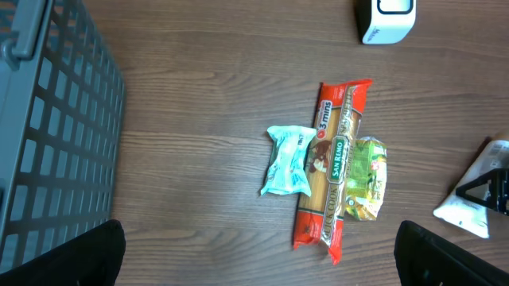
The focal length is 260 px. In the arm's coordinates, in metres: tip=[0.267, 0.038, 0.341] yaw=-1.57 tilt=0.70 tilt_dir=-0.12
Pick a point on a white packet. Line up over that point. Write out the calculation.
White packet: at (285, 179)
Going straight down, the gripper lands at: (233, 213)
Gap right in the image ~ 0.081 m
Gap up in the image ~ 0.054 m
Image right, in the arm's axes = (cos(yaw), sin(yaw)) = (cos(-1.57), sin(-1.57)) = (0.001, -1.000)
Image up, in the arm's axes = (-sin(yaw), cos(yaw)) = (1.000, 0.001)
Move = gap right * image right + gap up * image up = 0.081 * (0.001, -1.000) + 0.054 * (1.000, 0.001) = (0.054, -0.081) m
Target = tip + move = (0.267, 0.038) + (0.054, -0.081) = (0.321, -0.043) m
Length of the move = sqrt(0.054**2 + (-0.081)**2) = 0.097 m
Lined up before the move (within 0.02 m)? 0.097 >= 0.02, so no
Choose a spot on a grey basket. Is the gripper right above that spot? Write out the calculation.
Grey basket: at (62, 102)
Going straight down, the gripper lands at: (233, 213)
Gap right in the image ~ -0.178 m
Gap up in the image ~ 0.109 m
Image right, in the arm's axes = (cos(yaw), sin(yaw)) = (cos(-1.57), sin(-1.57)) = (0.001, -1.000)
Image up, in the arm's axes = (-sin(yaw), cos(yaw)) = (1.000, 0.001)
Move = gap right * image right + gap up * image up = -0.178 * (0.001, -1.000) + 0.109 * (1.000, 0.001) = (0.109, 0.178) m
Target = tip + move = (0.267, 0.038) + (0.109, 0.178) = (0.376, 0.216) m
Length of the move = sqrt(0.109**2 + 0.178**2) = 0.209 m
Lined up (within 0.02 m)? 0.209 >= 0.02, so no
